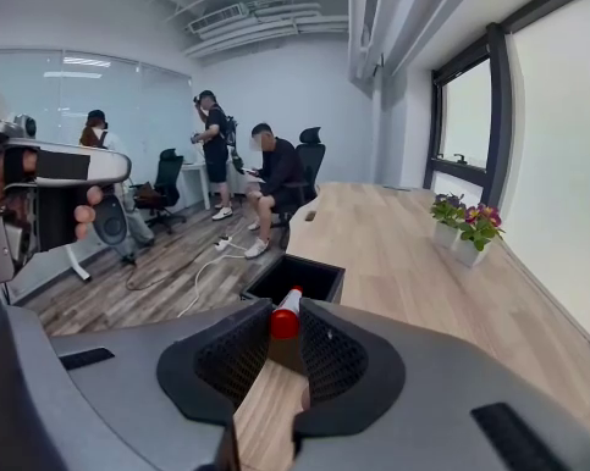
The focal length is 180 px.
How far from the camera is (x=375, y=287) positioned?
34.6 centimetres

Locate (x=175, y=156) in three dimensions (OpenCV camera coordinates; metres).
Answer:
(-1.628, -1.036, 2.060)

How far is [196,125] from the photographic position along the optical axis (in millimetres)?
2688

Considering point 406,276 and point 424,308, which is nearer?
point 424,308

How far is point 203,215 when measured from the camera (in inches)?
103.34

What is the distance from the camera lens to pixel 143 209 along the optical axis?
1869mm

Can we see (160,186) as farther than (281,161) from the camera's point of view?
Yes

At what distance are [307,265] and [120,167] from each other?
0.218 m

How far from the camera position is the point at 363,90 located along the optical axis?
2035mm

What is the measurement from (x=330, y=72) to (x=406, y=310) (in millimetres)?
2993

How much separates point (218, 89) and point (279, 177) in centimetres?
247.9

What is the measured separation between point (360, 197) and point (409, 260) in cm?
56.1

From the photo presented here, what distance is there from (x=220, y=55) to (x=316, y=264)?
151.81 inches

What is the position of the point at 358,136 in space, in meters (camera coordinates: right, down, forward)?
(0.936, -1.411, 2.350)

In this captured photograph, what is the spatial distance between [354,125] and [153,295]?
3043mm

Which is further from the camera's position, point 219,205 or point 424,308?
point 219,205

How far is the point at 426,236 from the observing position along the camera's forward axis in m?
0.515

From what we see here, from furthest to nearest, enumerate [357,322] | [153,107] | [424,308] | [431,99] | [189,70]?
1. [189,70]
2. [153,107]
3. [431,99]
4. [424,308]
5. [357,322]

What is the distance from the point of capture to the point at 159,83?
1.755 meters

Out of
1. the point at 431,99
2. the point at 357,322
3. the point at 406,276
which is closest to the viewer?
the point at 357,322

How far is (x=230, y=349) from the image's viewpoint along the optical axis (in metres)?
0.074

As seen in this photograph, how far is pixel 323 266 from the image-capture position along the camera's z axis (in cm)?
22.1

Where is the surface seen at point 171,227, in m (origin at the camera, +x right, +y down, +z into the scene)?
(-1.696, -0.072, 2.237)
